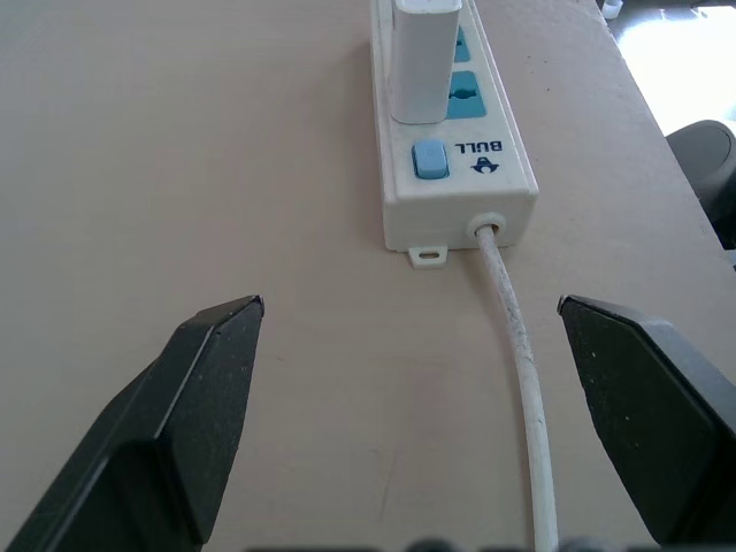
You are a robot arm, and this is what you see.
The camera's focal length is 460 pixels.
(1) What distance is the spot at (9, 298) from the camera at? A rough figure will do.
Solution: about 183 mm
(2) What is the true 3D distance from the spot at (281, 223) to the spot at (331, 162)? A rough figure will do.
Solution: about 42 mm
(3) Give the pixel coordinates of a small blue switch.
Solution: (428, 159)
